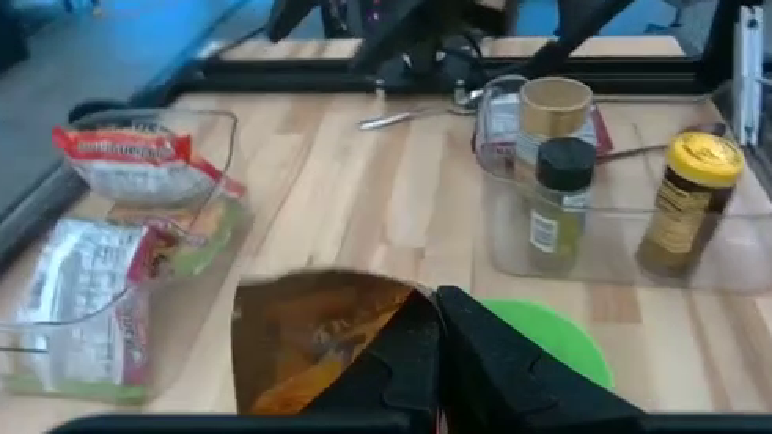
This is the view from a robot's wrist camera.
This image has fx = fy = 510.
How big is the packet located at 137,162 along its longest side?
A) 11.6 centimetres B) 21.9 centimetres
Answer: A
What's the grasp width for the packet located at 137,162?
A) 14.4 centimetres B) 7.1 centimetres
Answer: B
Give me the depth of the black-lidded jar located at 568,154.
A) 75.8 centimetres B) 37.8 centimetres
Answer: B
